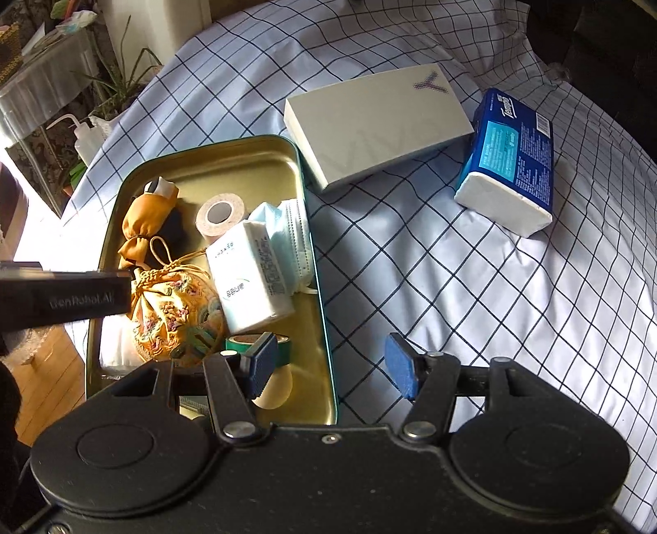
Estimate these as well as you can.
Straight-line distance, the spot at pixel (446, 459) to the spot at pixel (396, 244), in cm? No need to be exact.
24cm

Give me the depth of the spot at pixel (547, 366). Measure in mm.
249mm

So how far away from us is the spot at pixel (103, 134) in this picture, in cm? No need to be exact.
43cm

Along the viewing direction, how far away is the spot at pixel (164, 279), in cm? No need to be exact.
21cm

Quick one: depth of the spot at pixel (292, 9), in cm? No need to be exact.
31cm

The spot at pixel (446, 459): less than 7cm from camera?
Yes

